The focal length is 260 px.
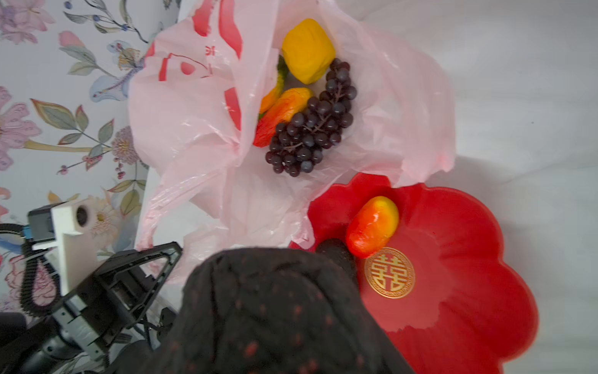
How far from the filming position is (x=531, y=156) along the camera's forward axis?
29.7 centimetres

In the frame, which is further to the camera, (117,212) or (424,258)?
(117,212)

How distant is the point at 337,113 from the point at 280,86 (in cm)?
9.2

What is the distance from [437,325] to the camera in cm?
32.7

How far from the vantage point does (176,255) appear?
26.4 centimetres

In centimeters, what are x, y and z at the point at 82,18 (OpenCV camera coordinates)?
(-43.3, -31.7, 45.4)

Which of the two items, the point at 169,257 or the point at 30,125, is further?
the point at 30,125

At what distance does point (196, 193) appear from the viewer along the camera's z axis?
0.252 meters

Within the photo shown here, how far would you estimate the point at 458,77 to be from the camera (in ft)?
1.069

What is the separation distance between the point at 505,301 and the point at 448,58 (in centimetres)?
25.7

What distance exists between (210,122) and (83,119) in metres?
0.465

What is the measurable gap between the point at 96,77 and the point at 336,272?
0.666 meters

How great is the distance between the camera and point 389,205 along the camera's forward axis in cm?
31.8

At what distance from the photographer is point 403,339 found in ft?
1.126

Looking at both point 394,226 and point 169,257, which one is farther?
point 394,226

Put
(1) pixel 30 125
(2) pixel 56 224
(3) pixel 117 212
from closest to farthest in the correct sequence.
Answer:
(2) pixel 56 224 → (1) pixel 30 125 → (3) pixel 117 212

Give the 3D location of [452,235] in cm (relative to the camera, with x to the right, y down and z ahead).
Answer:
(16.9, 4.9, 30.9)

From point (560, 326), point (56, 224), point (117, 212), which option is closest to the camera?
point (56, 224)

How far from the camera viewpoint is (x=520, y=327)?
26.1 cm

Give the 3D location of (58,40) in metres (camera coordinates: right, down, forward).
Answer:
(-0.462, -0.264, 0.433)

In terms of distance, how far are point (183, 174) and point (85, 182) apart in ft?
1.564

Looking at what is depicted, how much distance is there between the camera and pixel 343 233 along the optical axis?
1.229 feet

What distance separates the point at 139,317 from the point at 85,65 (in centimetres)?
50.8
